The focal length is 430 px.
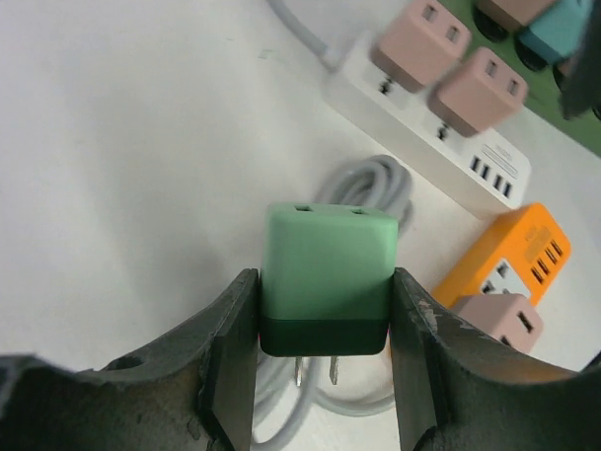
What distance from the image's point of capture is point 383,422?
0.251 metres

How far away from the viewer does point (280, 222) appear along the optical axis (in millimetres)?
122

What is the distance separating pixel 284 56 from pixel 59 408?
27.1 cm

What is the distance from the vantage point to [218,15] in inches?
10.64

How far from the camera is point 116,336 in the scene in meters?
0.212

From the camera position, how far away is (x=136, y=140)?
236 millimetres

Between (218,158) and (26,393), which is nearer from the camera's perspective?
(26,393)

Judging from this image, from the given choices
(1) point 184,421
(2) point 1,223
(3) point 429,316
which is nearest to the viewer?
(1) point 184,421

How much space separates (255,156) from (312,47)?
0.092 meters

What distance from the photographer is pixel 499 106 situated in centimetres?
24.7

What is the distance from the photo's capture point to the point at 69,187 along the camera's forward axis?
219 mm

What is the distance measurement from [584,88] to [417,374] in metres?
0.147

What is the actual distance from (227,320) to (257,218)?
0.154 m

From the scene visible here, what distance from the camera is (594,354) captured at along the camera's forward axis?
0.328 meters

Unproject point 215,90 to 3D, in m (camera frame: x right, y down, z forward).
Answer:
(-0.050, -0.081, 0.258)

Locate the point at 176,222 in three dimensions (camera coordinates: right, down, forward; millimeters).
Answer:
(-66, -2, 234)

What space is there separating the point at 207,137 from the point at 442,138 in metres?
0.152

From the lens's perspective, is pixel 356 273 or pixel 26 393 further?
pixel 356 273

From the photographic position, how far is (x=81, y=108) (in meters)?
0.229

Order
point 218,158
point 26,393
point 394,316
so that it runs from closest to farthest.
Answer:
point 26,393 → point 394,316 → point 218,158

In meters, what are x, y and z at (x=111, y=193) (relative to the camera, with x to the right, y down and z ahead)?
(-0.097, -0.016, 0.225)

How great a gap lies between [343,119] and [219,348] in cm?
22.8

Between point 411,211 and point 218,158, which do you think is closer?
point 218,158
